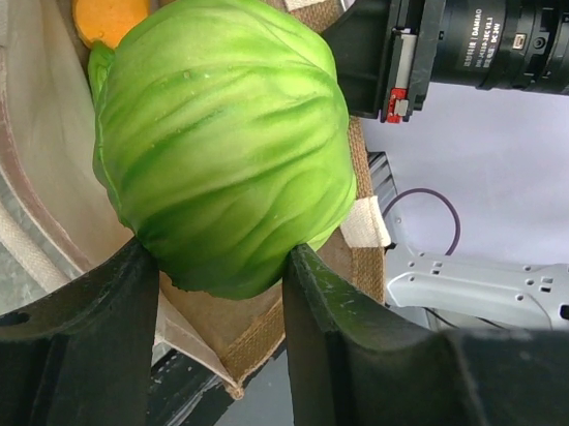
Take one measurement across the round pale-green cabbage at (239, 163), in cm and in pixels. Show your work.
Physical size ≈ 7.6 cm
Opposite edges: (159, 10), (287, 254)
Apparent size = √((287 − 159)² + (254 − 10)²) = 276 px
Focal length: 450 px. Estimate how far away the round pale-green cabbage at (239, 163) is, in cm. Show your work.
Depth = focal length × physical size / apparent size = 450 × 7.6 / 276 = 12.4 cm
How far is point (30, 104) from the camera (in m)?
0.253
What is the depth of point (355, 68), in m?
0.270
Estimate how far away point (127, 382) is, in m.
0.102
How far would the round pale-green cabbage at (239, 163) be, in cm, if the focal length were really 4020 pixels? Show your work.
Depth = focal length × physical size / apparent size = 4020 × 7.6 / 276 = 110.7 cm
